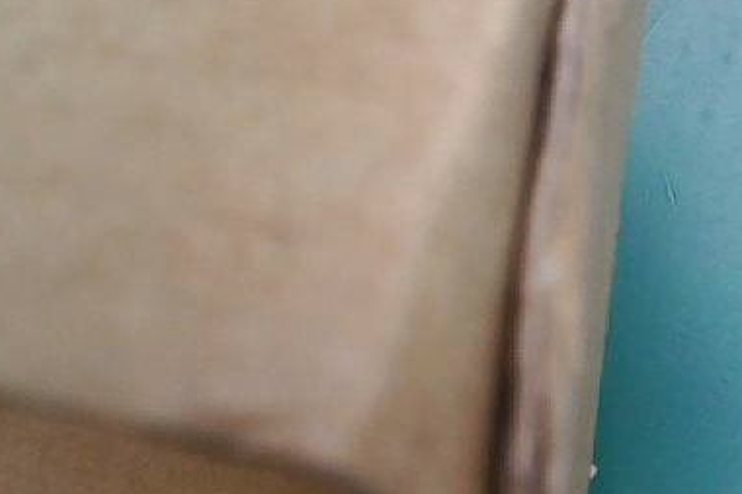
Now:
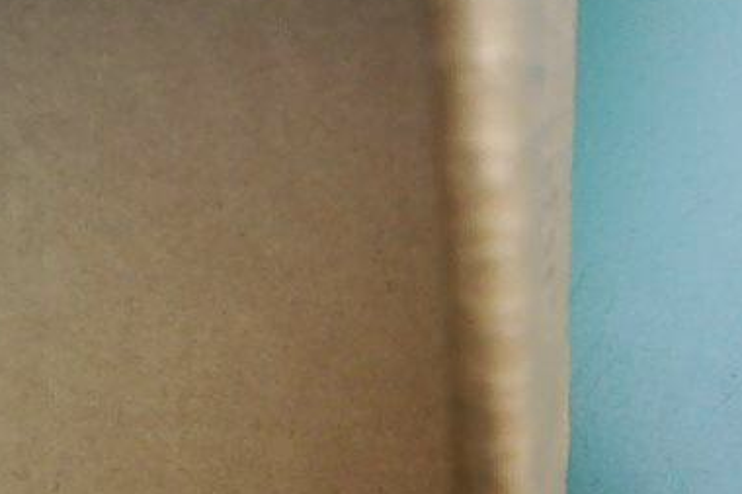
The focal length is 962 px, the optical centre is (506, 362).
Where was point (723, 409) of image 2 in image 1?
[647, 42]
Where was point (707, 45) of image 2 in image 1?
out of view
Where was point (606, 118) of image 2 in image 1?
out of view
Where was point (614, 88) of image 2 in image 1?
out of view
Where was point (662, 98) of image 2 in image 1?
out of view
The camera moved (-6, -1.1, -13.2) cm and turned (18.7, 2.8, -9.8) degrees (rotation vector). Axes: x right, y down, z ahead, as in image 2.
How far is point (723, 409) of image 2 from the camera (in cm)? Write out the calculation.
Match in image 1: (647, 42)
Lens distortion: small
With the camera's turn undone = (647, 42) rotated by (-18.7, -2.8, 9.8) degrees = (617, 389)
Parallax in x = 617 - 723 = -106 px
Pixels from centre = 617 - 506 = 111 px
Depth = (focal length × move right - pixels from centre × move ahead) / parallax = (962 × (-6) - 111 × (-13.2)) / (-106) = (-5772 - (-1465.2)) / (-106) = -4306.8 / (-106) = 40.6 cm
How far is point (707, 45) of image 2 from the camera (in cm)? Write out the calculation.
Match in image 1: out of view, so can't triangulate
Estimated depth ≈ 46.1 cm
